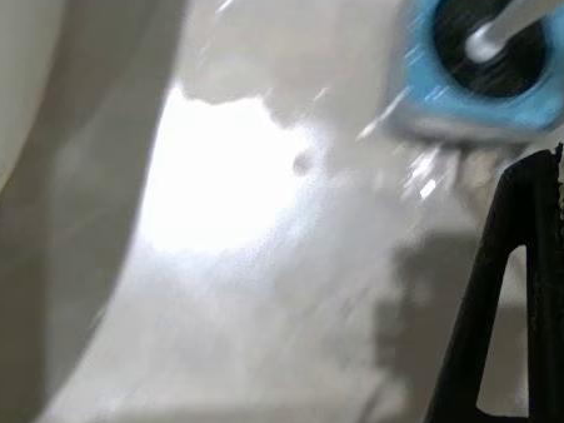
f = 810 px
Prompt: Along the viewing direction, how far away is point 44,418?
Response: It's 65.5 cm away.

Prompt: Please report the distance between the lens and point 20,210.
Response: Its depth is about 65.9 cm.

Prompt: How far away does point 322,36 sit from the point where this was shot?
Response: Point 322,36 sits about 65.3 cm away.

Prompt: Estimate how far point 20,210 lies from point 160,15 in the physical scene.
Response: Looks like 18.0 cm.

Prompt: How far apart, point to point, are point 241,163 and point 68,412?
Response: 22.7 cm or so.

Prompt: Work out how far point 160,15 is from the camera's viewpoint.
Response: Depth: 65.7 cm.

Prompt: Estimate the distance from the camera to point 241,352.
Response: The depth is 65.3 cm.

